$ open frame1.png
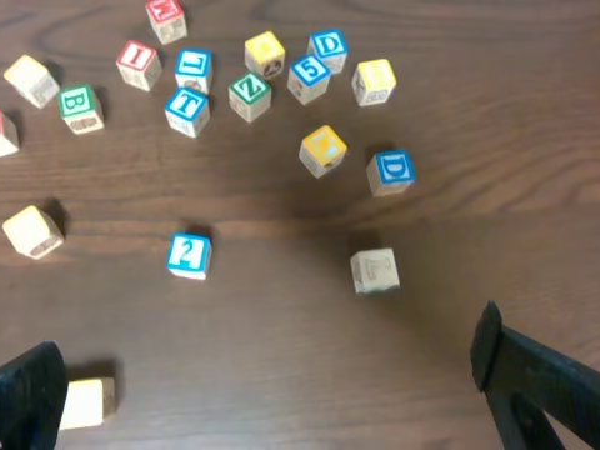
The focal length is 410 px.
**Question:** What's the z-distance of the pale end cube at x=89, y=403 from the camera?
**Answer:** 0.281 m.

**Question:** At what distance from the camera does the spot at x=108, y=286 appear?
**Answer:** 0.336 m.

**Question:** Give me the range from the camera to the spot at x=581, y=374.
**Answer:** 0.073 m.

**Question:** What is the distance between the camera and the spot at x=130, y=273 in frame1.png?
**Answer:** 0.342 m.

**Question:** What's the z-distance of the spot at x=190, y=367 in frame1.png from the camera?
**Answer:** 0.325 m.

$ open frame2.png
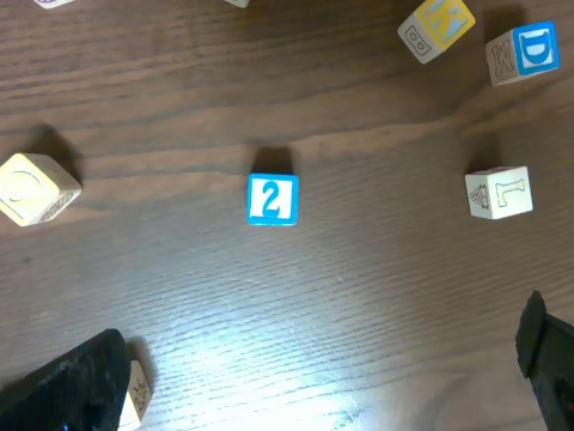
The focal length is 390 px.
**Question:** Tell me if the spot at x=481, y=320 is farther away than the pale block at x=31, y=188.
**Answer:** Yes.

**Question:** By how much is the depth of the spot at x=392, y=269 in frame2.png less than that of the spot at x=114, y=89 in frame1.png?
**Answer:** 0.121 m.

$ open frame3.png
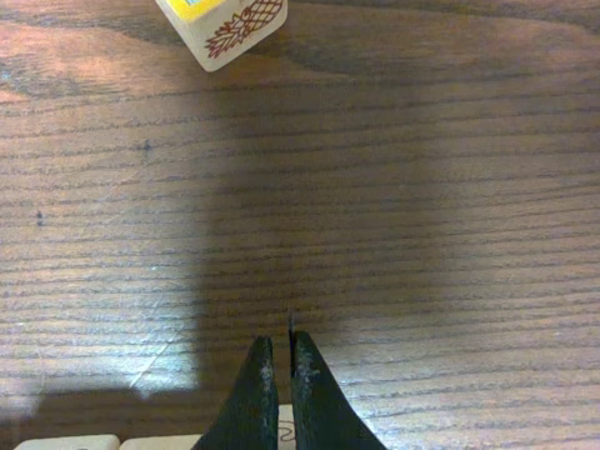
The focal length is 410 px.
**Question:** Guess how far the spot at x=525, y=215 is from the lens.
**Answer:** 0.122 m.

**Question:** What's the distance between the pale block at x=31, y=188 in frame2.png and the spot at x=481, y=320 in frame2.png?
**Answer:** 0.308 m.

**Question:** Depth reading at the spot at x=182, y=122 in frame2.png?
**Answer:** 0.252 m.

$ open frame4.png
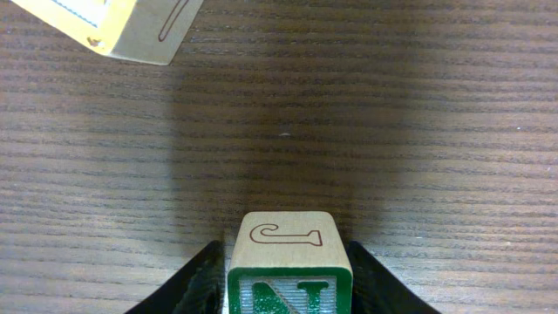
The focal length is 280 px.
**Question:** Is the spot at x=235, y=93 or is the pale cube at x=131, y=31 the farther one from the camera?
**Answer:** The spot at x=235, y=93.

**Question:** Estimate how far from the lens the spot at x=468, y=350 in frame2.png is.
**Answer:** 0.285 m.

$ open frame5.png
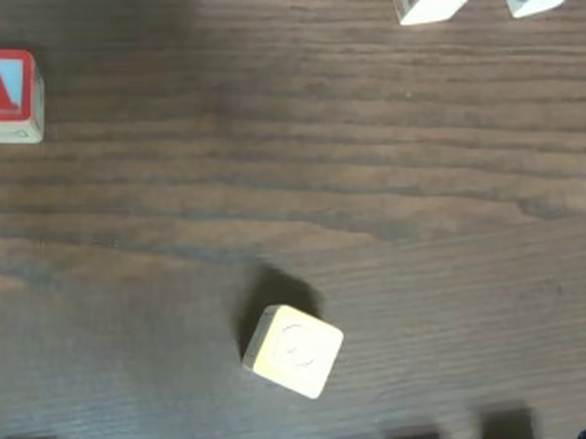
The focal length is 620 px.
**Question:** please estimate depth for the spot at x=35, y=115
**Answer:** 0.252 m.

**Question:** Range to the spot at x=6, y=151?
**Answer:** 0.269 m.

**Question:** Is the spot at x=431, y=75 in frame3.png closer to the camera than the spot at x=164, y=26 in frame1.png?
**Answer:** Yes.

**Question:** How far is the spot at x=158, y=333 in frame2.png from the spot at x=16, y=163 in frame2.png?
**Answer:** 0.131 m.

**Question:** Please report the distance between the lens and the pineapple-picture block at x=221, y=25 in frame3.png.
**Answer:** 0.097 m.

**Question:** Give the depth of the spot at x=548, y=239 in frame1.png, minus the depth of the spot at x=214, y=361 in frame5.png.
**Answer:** 0.120 m.

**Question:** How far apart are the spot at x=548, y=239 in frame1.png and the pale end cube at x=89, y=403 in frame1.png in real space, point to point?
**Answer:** 0.414 m.

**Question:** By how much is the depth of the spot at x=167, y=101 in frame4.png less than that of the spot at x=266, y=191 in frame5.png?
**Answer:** 0.208 m.

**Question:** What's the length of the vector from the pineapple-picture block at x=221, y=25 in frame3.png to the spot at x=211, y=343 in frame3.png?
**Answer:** 0.086 m.

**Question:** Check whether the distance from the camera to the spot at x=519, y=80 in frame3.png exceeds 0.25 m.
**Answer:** No.

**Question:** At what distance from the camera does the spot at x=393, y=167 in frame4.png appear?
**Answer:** 0.090 m.

